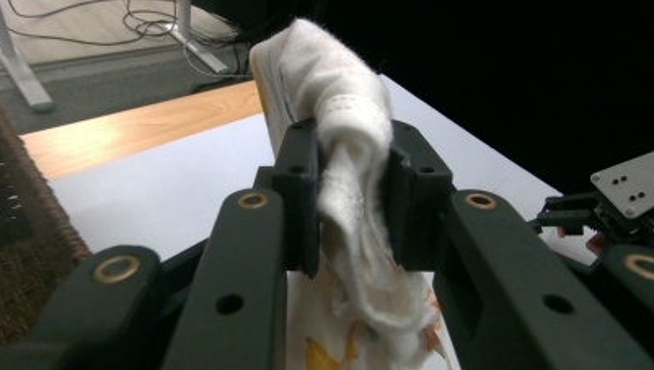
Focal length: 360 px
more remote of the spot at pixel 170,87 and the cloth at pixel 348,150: The spot at pixel 170,87
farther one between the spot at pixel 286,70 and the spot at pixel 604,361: The spot at pixel 286,70
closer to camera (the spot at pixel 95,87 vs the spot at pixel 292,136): The spot at pixel 292,136
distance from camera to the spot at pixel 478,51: 108.3 cm
